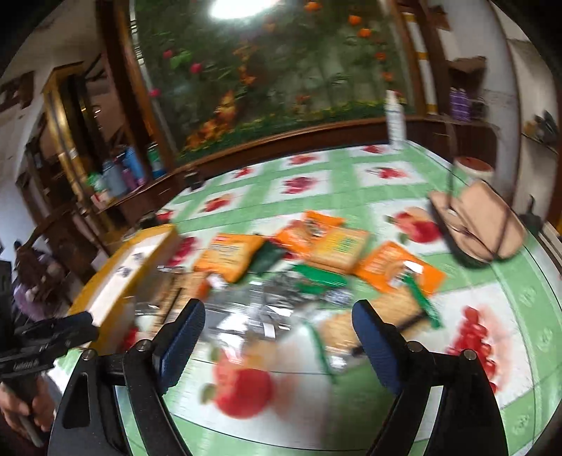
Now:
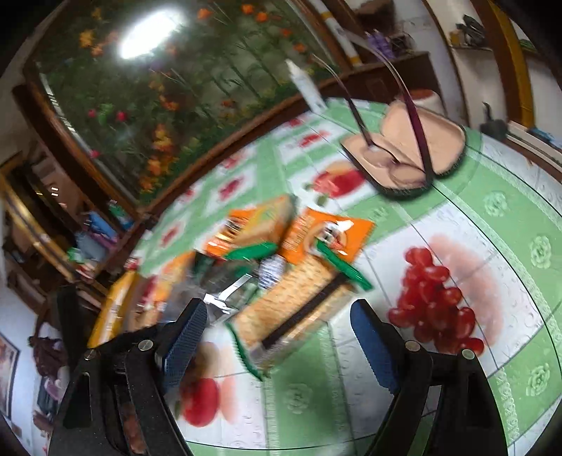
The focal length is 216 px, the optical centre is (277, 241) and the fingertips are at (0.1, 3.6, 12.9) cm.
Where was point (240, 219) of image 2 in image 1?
[321, 223]
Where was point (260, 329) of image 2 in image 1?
[349, 338]
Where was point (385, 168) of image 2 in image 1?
[460, 234]
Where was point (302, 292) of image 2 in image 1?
[394, 316]
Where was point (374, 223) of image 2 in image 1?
[446, 277]
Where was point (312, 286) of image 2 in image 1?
[402, 313]
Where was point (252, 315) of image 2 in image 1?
[341, 323]
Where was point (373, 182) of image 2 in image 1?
[450, 242]
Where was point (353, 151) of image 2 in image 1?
[438, 207]
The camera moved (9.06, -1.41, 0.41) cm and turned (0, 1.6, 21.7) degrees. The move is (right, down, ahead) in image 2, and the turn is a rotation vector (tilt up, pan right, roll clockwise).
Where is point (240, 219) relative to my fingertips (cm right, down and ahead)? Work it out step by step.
Match in image 1: (321, 223)
Lens distortion: small
With the camera's turn undone = (321, 223) rotated by (0, -1.6, -21.7) degrees = (305, 209)
Shift in x = 305 - 240 = 65 px
Pixels from centre = 305 - 277 = 28 px
Depth = (focal length * move right - pixels from centre * move ahead) / shift = (216 * 9.06 - 28 * 0.41) / 65 = (1956.96 - 11.48) / 65 = 1945.48 / 65 = 29.9 cm
Right of the camera ≈ -5.2 cm
Down from the camera ≈ -3.2 cm
From the fingertips = (right, down, depth) - fingertips = (-5.2, -3.2, 29.9) - (0.1, 3.6, 12.9) = (-5.3, -6.8, 17.0) cm
Is that point where the fingertips would close? no
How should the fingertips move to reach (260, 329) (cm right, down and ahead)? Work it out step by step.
Match in image 1: (349, 338)
Lens distortion: too large to triangulate
Depth by eye ≈ 15.0 cm
Right of the camera ≈ -1.3 cm
Down from the camera ≈ 6.5 cm
From the fingertips = (right, down, depth) - fingertips = (-1.3, 6.5, 15.0) - (0.1, 3.6, 12.9) = (-1.4, 2.9, 2.1) cm
Is that point where the fingertips would close? no
